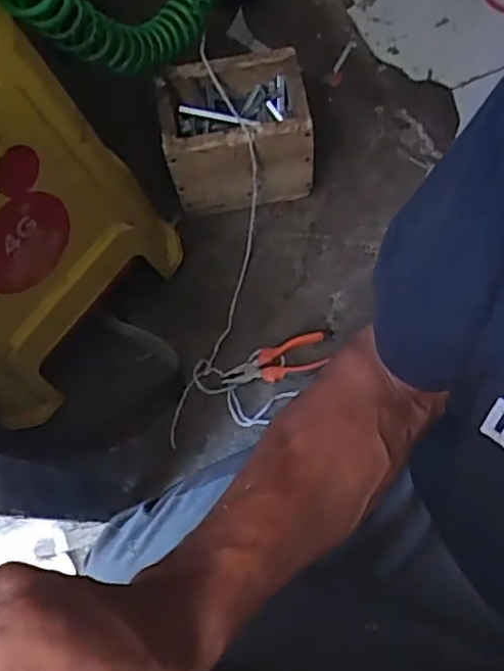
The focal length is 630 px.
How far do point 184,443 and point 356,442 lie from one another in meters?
0.537

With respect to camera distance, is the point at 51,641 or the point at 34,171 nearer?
the point at 51,641

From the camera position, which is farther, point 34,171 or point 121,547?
point 34,171

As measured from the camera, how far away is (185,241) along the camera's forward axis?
964 mm

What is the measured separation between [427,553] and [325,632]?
0.374ft

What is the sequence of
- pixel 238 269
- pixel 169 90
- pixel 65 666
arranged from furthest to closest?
pixel 238 269
pixel 169 90
pixel 65 666

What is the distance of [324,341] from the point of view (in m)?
0.894

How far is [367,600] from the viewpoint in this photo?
1.802 feet

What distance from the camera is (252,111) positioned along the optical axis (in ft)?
2.955

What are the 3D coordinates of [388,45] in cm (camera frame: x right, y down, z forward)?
(23.5, -49.7, 108.9)

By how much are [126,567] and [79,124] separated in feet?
1.503

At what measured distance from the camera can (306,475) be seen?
1.101 feet

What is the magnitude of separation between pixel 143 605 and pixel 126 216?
621 mm

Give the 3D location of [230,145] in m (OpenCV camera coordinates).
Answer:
(-0.027, -0.248, 0.837)

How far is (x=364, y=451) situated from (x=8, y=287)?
1.595ft

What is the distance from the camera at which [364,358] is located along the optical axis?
1.309 feet

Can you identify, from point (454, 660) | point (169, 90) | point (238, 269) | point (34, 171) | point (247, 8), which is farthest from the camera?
point (247, 8)

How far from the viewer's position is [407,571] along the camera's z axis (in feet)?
1.813

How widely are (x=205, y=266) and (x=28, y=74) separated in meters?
0.405

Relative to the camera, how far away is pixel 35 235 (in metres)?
0.690

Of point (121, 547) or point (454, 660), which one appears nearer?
point (454, 660)

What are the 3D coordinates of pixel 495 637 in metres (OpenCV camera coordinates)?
(0.206, 0.256, 0.519)

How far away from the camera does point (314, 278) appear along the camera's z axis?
0.941 m
